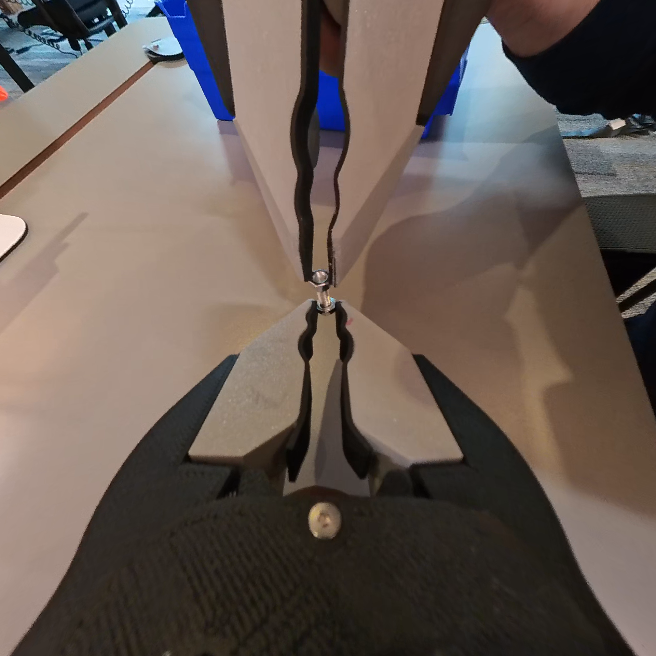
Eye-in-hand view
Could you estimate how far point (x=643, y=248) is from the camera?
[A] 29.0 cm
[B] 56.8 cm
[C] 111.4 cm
[A] 29.0 cm
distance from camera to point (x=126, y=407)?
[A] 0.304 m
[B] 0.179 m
[B] 0.179 m
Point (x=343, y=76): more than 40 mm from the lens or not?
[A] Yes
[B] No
[A] Yes
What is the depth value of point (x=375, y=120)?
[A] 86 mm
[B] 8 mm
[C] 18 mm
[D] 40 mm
[A] 86 mm
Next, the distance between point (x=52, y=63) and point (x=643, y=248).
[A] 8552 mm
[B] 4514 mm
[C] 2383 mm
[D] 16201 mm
[B] 4514 mm
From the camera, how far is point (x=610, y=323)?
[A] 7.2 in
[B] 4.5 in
[A] 7.2 in
